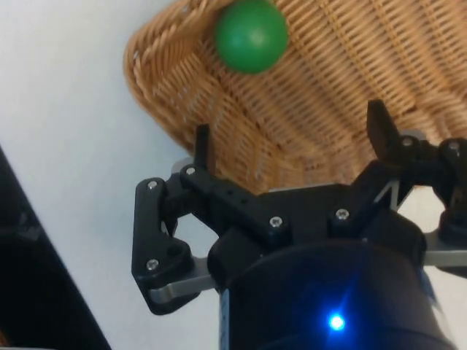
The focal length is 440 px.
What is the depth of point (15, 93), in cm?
35.7
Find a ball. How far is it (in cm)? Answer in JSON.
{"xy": [252, 34], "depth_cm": 25.1}
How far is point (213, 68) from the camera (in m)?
0.30
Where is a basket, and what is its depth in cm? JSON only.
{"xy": [287, 123], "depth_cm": 32.6}
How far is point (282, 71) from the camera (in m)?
0.30
